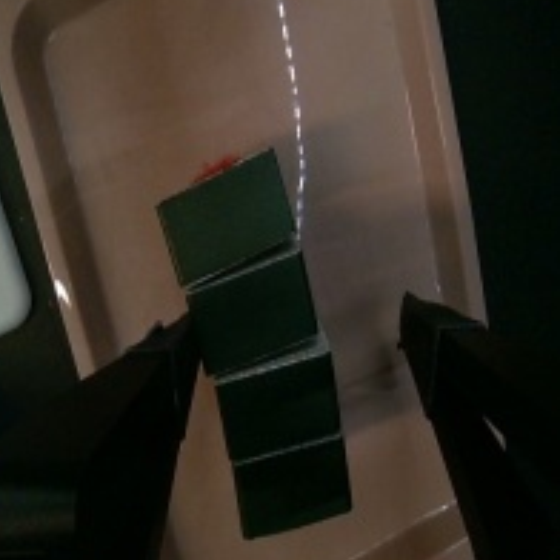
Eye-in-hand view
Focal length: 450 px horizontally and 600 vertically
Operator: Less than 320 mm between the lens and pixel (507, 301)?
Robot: Yes
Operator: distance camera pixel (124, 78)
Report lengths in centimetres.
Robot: Approx. 16.2 cm
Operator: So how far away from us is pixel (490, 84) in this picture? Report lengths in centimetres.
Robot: Approx. 17.4 cm
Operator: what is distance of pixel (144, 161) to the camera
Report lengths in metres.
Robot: Approx. 0.166 m
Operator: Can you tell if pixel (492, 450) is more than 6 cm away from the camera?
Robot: Yes
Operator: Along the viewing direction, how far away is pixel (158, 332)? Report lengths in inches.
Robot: Approx. 4.9 in
